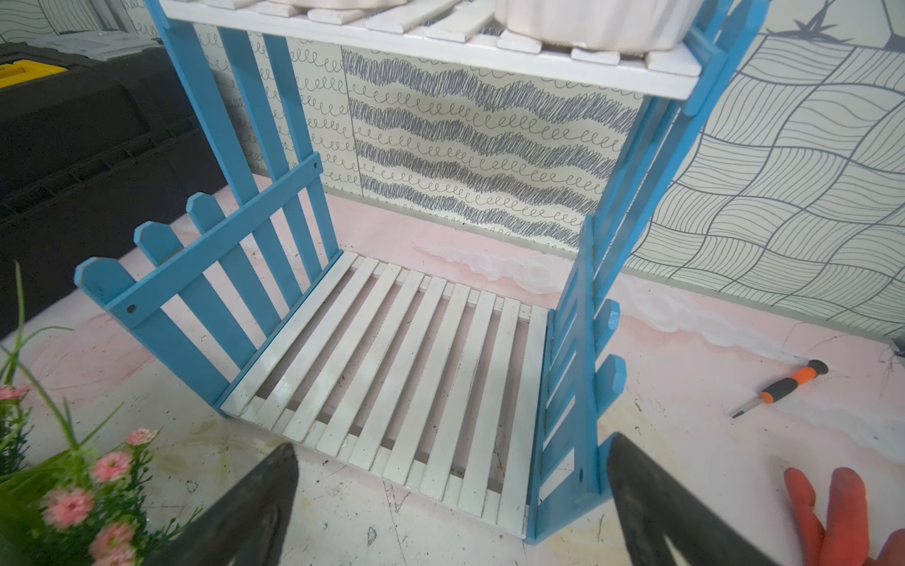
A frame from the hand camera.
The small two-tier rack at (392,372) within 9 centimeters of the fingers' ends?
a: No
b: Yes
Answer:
a: No
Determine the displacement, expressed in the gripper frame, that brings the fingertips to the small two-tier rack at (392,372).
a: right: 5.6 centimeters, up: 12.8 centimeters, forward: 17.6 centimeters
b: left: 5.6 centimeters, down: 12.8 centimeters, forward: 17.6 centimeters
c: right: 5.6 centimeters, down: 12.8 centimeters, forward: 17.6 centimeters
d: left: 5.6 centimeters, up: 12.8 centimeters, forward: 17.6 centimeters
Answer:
b: left: 5.6 centimeters, down: 12.8 centimeters, forward: 17.6 centimeters
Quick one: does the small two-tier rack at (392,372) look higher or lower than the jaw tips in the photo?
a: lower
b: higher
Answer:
b: higher
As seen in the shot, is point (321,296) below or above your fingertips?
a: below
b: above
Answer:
b: above
